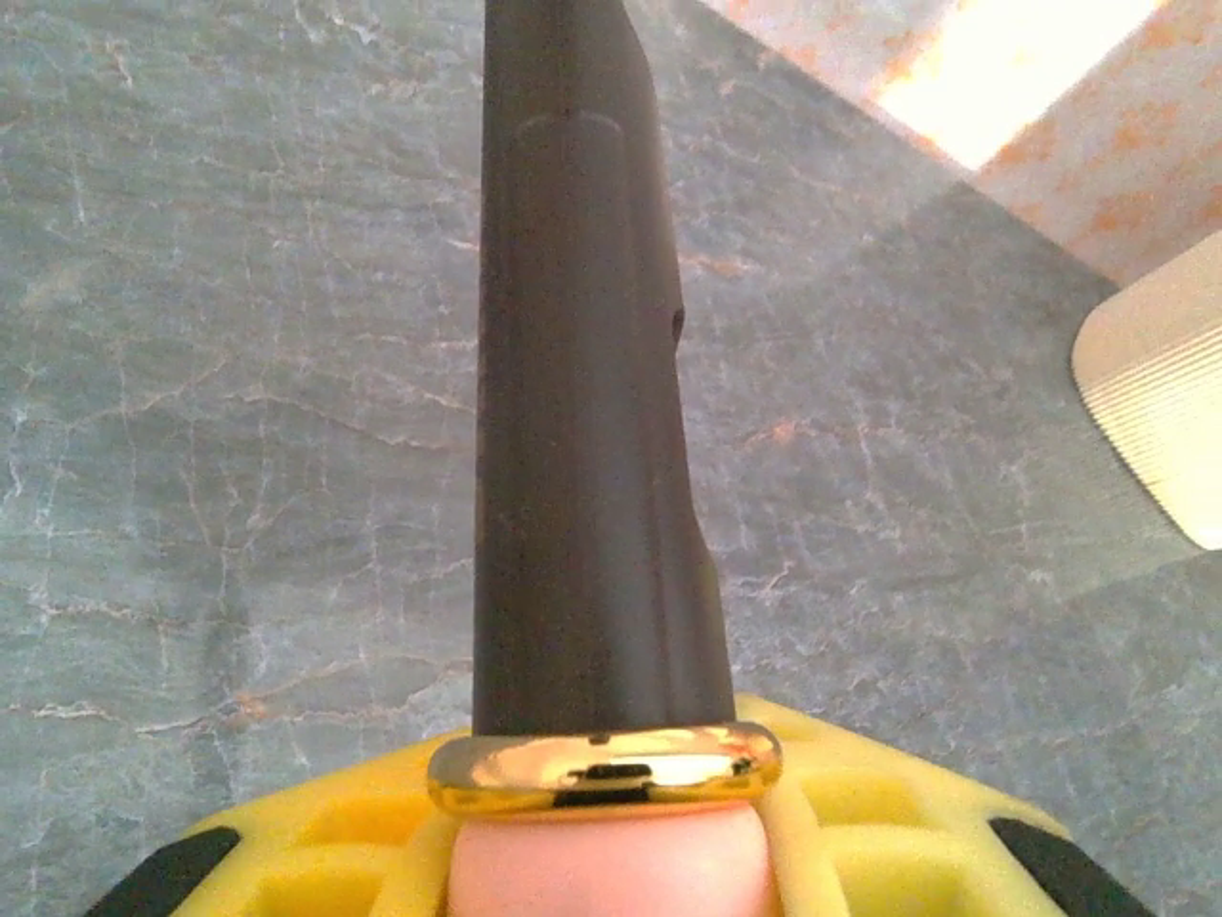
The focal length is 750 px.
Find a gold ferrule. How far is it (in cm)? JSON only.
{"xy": [482, 774], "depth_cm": 5.7}
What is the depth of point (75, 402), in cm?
22.3
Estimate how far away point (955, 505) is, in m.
0.436
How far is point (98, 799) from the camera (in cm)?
18.9
